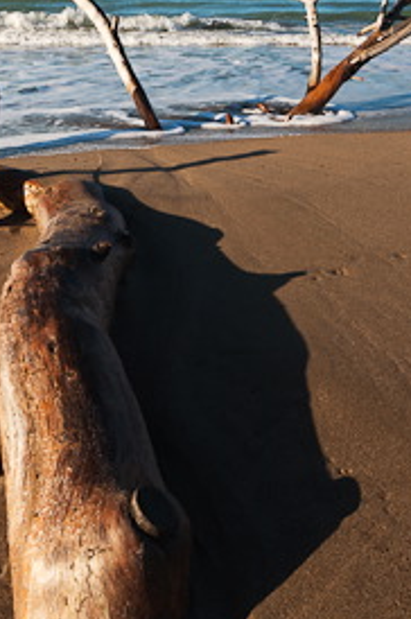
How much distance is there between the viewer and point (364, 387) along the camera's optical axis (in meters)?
3.10

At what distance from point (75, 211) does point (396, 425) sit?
2290 mm

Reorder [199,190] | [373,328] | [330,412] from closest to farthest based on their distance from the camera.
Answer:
[330,412] < [373,328] < [199,190]

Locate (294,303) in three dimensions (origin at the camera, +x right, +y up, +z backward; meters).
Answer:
(0.45, 0.04, -3.78)

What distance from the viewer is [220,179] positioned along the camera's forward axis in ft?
19.2

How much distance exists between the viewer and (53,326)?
2.68m

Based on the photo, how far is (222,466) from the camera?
274 cm

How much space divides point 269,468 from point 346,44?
20.2m

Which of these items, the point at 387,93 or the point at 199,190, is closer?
the point at 199,190

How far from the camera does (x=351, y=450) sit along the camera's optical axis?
278 cm

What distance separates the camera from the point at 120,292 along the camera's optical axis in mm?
3939

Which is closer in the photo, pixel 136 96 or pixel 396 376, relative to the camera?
pixel 396 376

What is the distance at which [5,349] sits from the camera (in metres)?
2.68

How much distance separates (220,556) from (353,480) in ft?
1.81

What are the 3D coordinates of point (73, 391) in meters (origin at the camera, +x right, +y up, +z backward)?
(-0.42, -0.25, -2.43)

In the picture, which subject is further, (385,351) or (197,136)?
(197,136)

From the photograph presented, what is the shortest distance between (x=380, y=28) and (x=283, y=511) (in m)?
8.28

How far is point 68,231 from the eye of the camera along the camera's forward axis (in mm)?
3933

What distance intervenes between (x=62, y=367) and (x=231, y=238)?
2.33 metres

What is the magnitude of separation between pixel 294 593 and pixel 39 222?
9.73 ft

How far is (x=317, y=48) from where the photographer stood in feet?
31.9

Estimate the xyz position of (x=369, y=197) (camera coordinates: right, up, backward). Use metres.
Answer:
(1.17, 0.81, -5.28)

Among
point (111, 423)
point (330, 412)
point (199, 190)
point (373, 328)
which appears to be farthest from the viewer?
point (199, 190)
